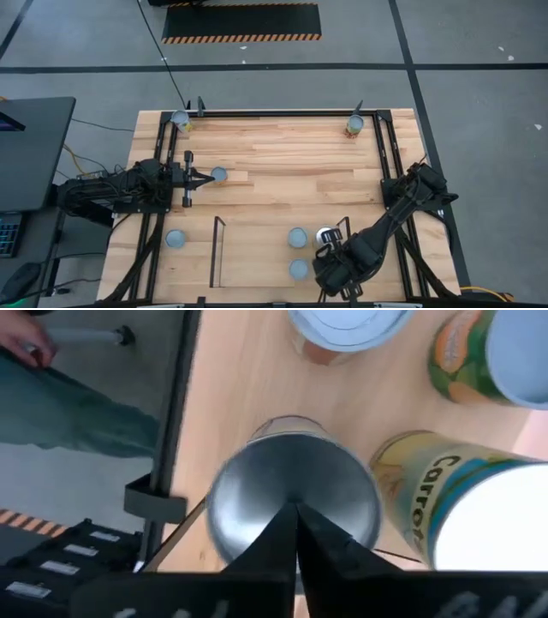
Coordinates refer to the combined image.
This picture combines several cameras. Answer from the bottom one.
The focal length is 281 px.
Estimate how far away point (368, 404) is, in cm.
19.9
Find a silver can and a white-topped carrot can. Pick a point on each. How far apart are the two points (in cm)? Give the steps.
Silver can: pixel (291, 495), depth ≈ 10.9 cm
White-topped carrot can: pixel (466, 523), depth ≈ 11.0 cm
Gap in the image plane ≈ 7.1 cm
Depth gap = 11.0 − 10.9 = 0.1 cm
Distance = √(gap in the image plane² + depth gap²) = √(7.1² + 0.1²) = 7.1 cm
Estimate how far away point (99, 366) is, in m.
0.931
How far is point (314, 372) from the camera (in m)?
0.197
